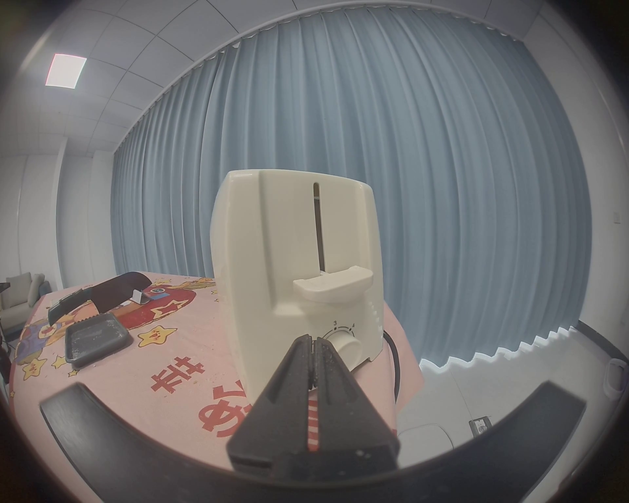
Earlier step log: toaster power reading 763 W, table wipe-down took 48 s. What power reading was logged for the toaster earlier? The logged power reading was 763 W.
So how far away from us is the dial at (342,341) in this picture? around 9.9 cm
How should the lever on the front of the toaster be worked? Press it gently straight down.
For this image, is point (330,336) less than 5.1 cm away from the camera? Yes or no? no
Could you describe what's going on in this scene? A gripper is positioned in front of a cream-coloured toaster on a table with a pink, cartoon-printed cloth. A black tray and some other items sit to the left. Long blue-grey curtains hang behind the table in a room with pale walls.
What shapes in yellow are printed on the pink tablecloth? Smiling stars.
